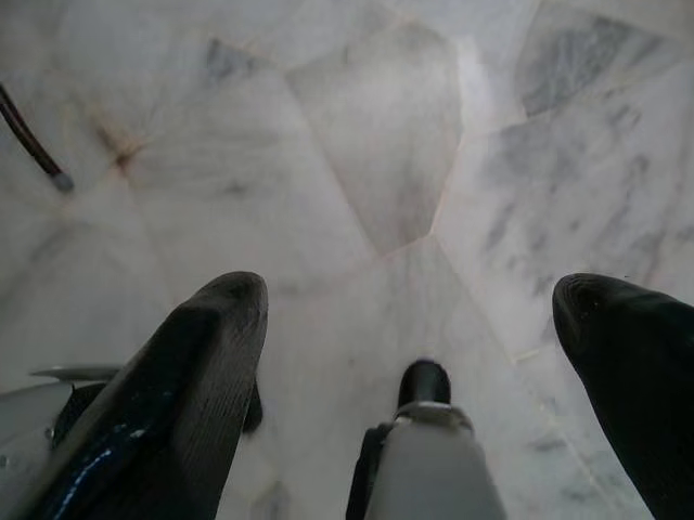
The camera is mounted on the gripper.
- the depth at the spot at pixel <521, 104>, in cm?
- 65.6 cm
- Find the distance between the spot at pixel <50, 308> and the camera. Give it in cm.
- 81.2 cm
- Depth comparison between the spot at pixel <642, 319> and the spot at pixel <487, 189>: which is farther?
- The spot at pixel <487, 189>
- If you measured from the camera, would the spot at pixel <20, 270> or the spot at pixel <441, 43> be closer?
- The spot at pixel <441, 43>
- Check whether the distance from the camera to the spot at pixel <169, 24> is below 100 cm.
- Yes
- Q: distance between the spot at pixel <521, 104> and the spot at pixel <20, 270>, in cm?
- 92.3 cm
